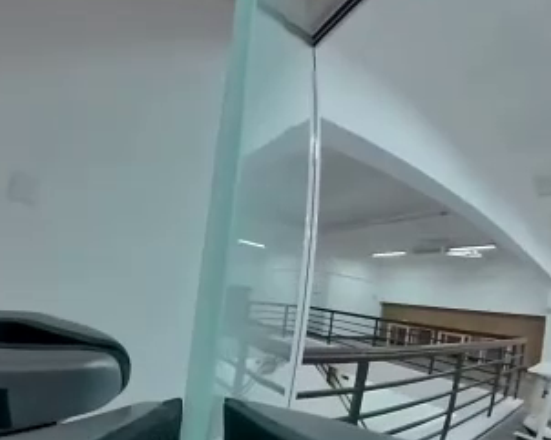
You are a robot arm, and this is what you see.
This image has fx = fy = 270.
[INFO] nearer the camera, the spot at pixel column 35, row 415 or the spot at pixel column 84, row 347: spot at pixel column 35, row 415
[INFO] farther target (the spot at pixel column 30, row 437, the spot at pixel column 110, row 387): spot at pixel column 110, row 387
[INFO] distance camera to the spot at pixel column 19, row 355 (mm): 71
[INFO] depth reading for the spot at pixel column 99, row 345 (mm): 104
